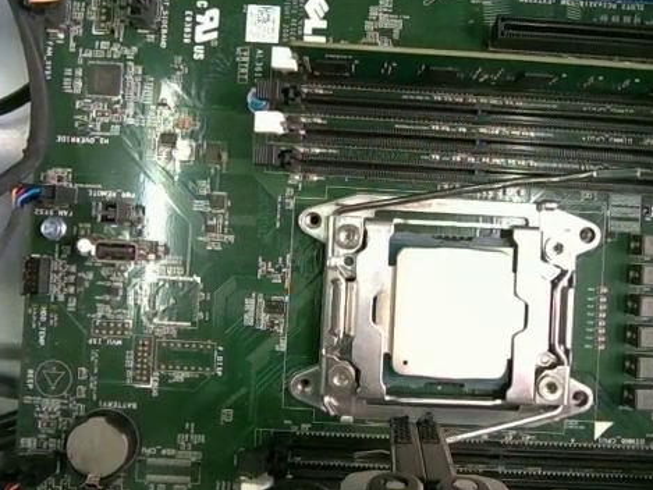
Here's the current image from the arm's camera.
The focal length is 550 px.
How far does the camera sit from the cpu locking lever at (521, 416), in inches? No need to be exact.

About 7 in.

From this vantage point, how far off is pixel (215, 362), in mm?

About 192 mm.

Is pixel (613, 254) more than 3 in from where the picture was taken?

Yes.

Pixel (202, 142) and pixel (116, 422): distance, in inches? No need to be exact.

About 4 in.

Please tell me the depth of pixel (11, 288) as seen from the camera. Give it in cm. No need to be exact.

About 21 cm.

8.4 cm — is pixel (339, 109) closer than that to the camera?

No.

